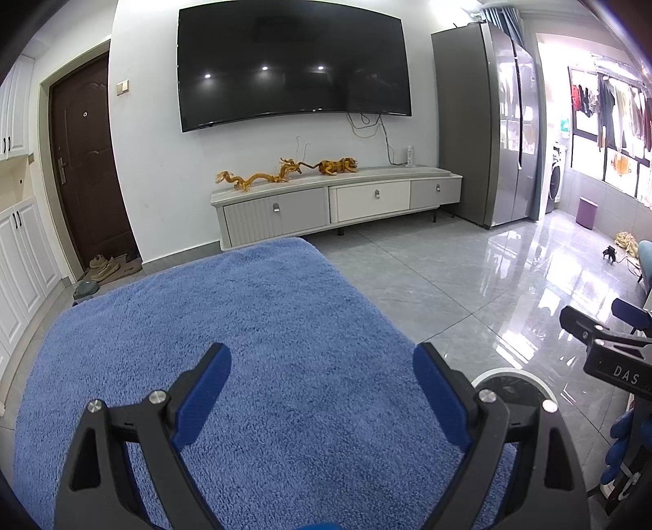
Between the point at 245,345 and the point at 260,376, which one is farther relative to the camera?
the point at 245,345

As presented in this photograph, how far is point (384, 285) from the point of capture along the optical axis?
1.14 meters

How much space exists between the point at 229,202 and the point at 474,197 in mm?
1768

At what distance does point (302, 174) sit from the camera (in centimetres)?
144.1

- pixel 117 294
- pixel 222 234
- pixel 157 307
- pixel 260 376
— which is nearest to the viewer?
pixel 260 376

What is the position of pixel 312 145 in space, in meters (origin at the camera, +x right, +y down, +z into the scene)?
(-0.068, -0.828, 1.461)

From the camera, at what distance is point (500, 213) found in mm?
1602

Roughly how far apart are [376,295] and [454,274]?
1.537ft

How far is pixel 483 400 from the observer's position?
0.205 ft

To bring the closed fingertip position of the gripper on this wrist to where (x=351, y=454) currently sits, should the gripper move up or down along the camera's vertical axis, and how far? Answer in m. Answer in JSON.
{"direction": "down", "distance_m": 0.097}

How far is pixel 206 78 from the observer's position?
943mm

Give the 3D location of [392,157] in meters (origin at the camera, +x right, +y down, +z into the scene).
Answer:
(0.526, -0.889, 1.716)

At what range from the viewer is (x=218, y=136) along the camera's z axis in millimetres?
1210

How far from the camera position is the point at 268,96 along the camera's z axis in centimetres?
114.6

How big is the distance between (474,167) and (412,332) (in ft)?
5.00

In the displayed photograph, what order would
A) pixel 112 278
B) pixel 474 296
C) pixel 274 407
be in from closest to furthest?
1. pixel 274 407
2. pixel 474 296
3. pixel 112 278

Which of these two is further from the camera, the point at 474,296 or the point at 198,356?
the point at 474,296

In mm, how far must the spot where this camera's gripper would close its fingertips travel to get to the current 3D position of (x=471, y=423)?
87

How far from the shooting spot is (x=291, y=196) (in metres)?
1.28

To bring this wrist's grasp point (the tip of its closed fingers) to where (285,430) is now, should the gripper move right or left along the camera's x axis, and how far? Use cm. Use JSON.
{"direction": "left", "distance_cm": 3.0}

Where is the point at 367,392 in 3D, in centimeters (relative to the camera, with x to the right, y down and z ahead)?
(3.8, 10.1, 19.5)

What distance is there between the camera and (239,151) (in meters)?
1.31

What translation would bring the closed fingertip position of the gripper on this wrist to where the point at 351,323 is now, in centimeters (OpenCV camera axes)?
(3.1, 1.9, 13.9)

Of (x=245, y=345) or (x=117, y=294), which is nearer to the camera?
(x=245, y=345)

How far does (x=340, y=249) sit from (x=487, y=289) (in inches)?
33.84

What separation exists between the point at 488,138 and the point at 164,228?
2.33 m

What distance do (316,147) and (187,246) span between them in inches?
41.53
